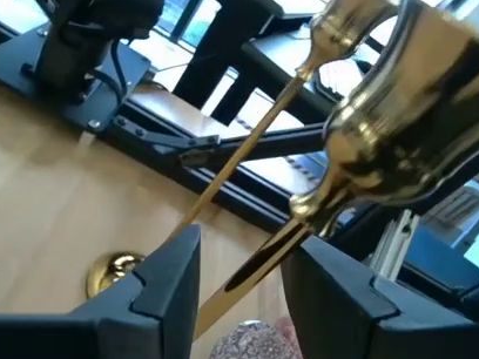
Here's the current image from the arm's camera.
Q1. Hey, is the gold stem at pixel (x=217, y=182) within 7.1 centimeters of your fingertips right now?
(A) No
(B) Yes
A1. (A) No

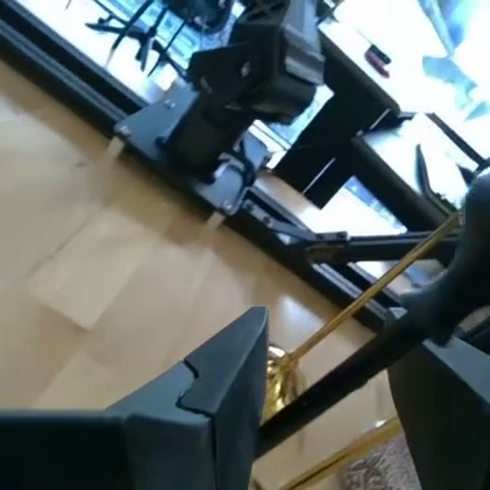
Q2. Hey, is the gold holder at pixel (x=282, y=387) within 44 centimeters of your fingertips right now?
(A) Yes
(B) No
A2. (A) Yes

